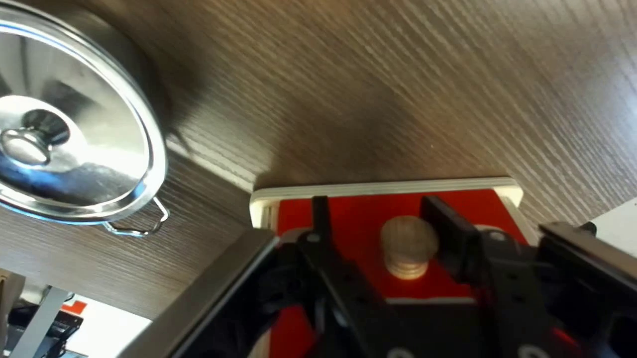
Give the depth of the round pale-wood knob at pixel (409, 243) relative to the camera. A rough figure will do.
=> 14 centimeters.
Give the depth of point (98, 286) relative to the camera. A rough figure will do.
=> 26 centimeters.
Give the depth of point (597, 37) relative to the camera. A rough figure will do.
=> 15 centimeters.
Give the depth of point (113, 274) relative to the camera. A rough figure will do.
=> 26 centimeters.
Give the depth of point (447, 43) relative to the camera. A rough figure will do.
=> 15 centimeters.
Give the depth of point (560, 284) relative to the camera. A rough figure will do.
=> 11 centimeters.
